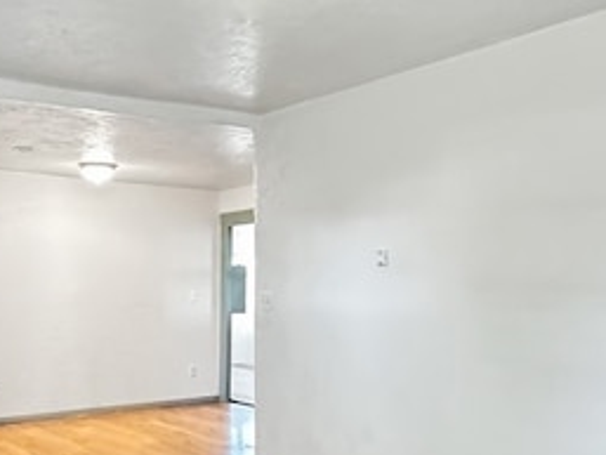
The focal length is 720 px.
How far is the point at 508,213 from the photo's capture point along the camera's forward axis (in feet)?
11.3

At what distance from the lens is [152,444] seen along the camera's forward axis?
18.4 ft

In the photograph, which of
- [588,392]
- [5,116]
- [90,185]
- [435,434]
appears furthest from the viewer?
[90,185]

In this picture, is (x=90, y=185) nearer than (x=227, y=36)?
No

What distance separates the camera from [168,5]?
2.95 m

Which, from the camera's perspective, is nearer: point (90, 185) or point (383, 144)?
point (383, 144)

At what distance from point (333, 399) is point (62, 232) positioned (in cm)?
374

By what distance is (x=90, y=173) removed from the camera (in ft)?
20.3

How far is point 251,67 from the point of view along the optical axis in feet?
12.5

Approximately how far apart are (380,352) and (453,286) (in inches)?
24.5

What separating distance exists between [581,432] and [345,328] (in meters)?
1.52

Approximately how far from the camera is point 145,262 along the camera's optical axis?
7386mm

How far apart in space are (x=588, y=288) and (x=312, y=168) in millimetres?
1928

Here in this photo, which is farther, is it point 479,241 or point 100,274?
point 100,274

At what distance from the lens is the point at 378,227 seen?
4.08 meters

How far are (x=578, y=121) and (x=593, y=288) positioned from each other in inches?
28.1

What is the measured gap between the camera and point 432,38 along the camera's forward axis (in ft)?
11.3

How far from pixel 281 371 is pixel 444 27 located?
2378mm

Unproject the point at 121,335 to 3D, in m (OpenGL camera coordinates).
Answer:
(-1.85, -1.11, -7.17)

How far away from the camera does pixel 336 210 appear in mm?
4349

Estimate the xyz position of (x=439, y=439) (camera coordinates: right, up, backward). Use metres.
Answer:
(0.69, -1.09, -3.64)

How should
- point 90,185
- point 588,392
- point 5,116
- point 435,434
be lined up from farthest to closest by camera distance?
point 90,185 → point 5,116 → point 435,434 → point 588,392

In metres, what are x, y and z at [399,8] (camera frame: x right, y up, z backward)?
(0.38, 0.87, -3.04)
